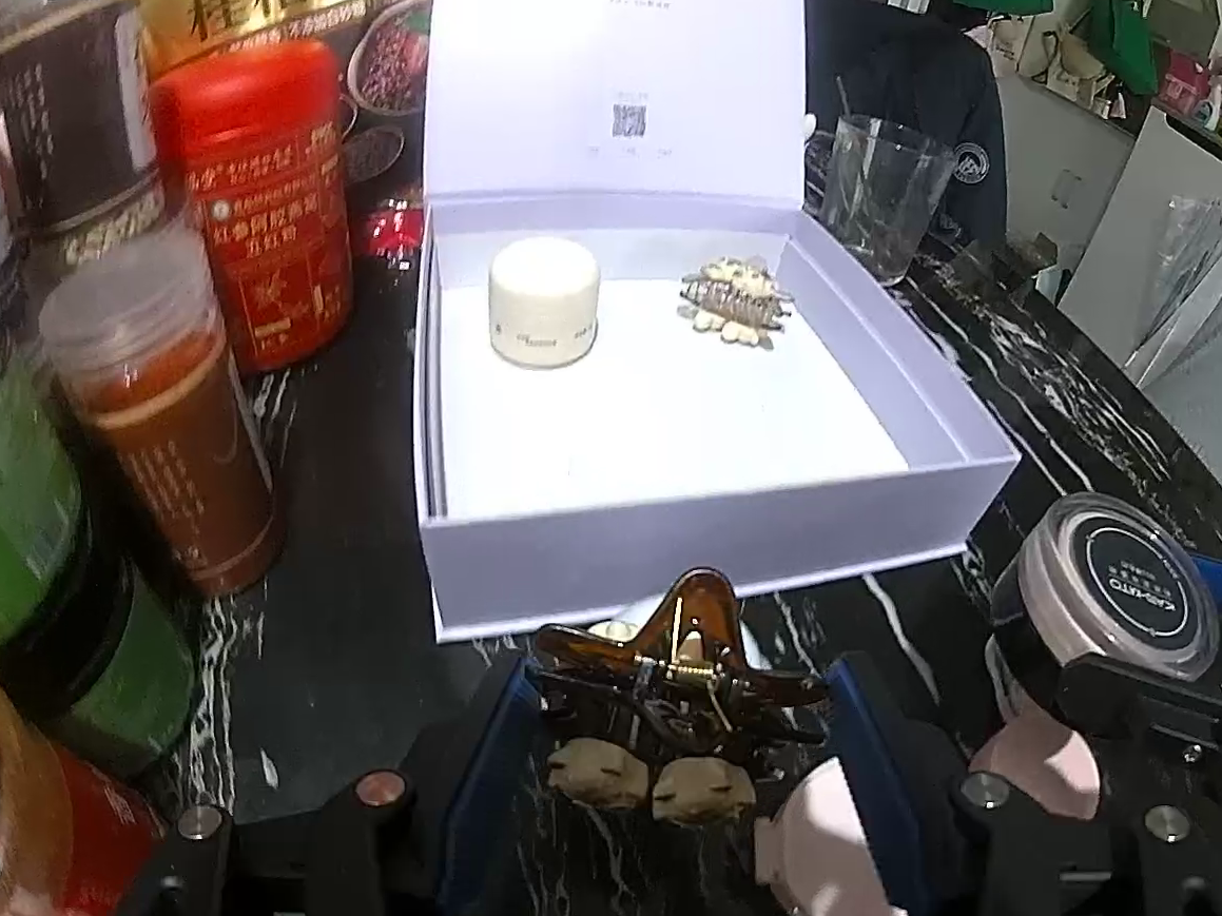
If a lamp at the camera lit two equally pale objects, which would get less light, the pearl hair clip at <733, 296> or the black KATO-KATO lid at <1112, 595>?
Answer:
The pearl hair clip
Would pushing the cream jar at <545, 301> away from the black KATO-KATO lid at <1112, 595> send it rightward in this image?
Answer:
No
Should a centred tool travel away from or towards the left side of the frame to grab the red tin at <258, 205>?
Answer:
Towards
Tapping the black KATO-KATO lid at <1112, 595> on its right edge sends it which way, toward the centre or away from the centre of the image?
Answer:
Toward the centre
